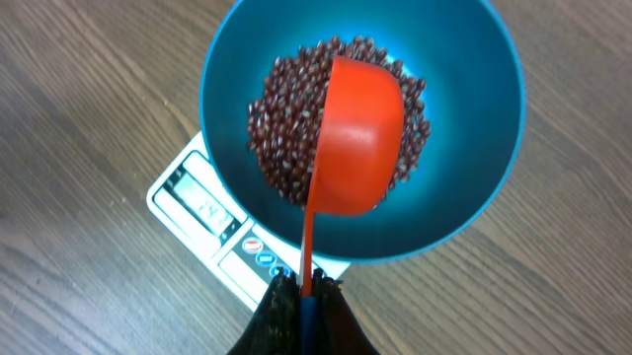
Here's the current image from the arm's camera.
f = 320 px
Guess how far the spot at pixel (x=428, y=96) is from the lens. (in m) Roughly 0.221 metres.
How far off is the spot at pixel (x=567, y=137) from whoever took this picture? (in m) 0.264 metres.
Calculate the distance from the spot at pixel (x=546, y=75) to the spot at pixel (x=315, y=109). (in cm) Best guess: 20.9 centimetres.
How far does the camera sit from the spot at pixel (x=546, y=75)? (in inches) I'd say 10.5 inches.
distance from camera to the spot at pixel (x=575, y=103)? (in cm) Looks like 26.5 centimetres.
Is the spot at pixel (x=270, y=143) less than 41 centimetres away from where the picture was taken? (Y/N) Y
